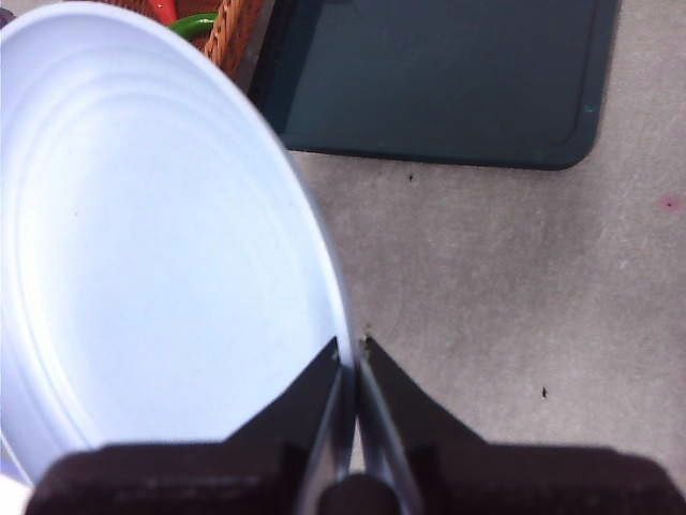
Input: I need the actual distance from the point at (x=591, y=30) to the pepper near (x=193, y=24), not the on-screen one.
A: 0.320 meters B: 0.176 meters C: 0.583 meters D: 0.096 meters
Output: A
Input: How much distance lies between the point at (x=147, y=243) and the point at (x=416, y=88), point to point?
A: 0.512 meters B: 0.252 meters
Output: B
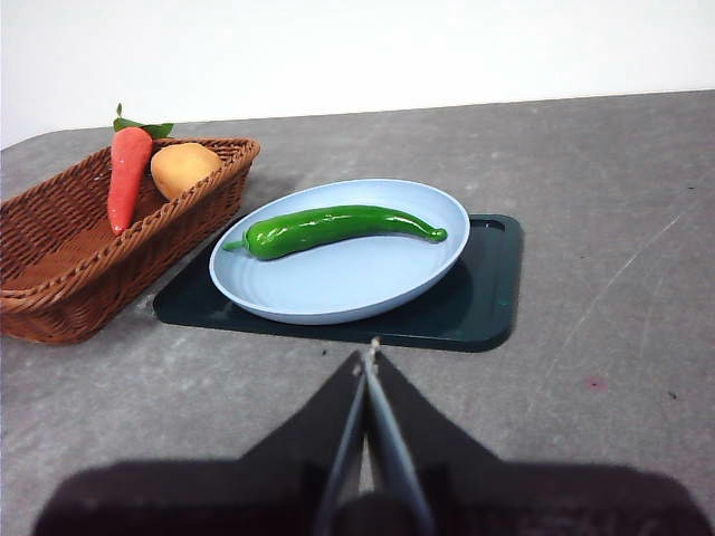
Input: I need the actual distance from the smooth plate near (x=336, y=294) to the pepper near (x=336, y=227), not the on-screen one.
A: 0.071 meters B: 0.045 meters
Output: A
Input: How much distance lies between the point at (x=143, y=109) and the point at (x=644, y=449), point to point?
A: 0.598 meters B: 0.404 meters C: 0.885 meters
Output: C
